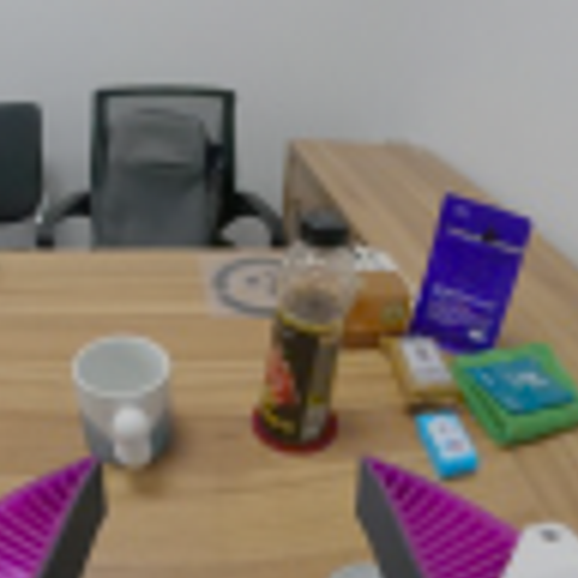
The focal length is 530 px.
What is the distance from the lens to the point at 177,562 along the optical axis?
0.381 meters

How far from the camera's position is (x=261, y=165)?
1943mm

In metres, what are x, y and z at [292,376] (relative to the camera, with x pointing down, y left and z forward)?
(0.078, -0.003, 0.465)

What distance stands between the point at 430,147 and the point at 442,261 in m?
1.077

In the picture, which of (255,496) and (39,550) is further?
(255,496)

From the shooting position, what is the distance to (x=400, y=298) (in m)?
0.647

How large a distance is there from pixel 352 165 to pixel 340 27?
70.3 cm

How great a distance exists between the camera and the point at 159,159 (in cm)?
133.6

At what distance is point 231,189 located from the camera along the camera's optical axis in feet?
4.910

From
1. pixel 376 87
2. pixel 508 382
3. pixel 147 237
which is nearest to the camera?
pixel 508 382

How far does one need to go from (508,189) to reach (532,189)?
9.8 centimetres

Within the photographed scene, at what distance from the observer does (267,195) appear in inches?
79.01

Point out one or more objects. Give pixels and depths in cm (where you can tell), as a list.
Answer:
- amber bottle (304,352): 45.3 cm
- purple box (478,267): 64.9 cm
- white cup (123,394)

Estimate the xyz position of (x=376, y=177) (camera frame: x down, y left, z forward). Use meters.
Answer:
(-0.283, -0.227, 1.318)

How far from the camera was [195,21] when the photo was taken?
162.8 cm

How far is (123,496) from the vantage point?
43.0 cm

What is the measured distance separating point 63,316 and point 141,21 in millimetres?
1347

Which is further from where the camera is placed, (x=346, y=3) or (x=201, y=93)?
(x=346, y=3)
